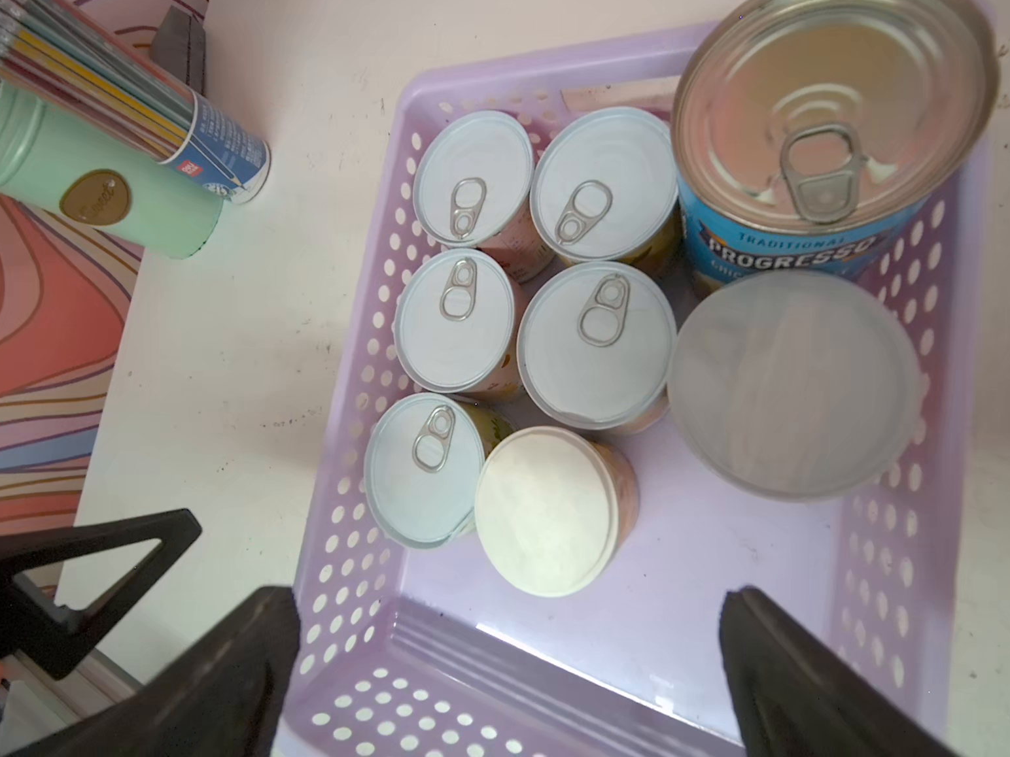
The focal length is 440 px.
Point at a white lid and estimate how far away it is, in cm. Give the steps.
Position in the image: (796, 371)
Endpoints: (772, 495), (821, 273)
Size in pixels = √((821 − 772)² + (495 − 273)²) = 227 px
Physical size ≈ 7.5 cm
Distance from the camera = focal length × physical size ÷ size in pixels = 440 × 7.5 ÷ 227 = 14.5 cm
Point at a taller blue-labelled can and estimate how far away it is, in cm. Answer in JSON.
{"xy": [835, 93], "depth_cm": 14.3}
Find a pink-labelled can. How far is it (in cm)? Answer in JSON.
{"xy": [473, 178], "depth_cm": 25.1}
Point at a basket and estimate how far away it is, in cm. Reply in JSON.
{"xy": [443, 665], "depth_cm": 27.6}
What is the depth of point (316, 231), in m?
0.39
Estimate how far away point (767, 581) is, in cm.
21.9
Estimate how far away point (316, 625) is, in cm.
24.0
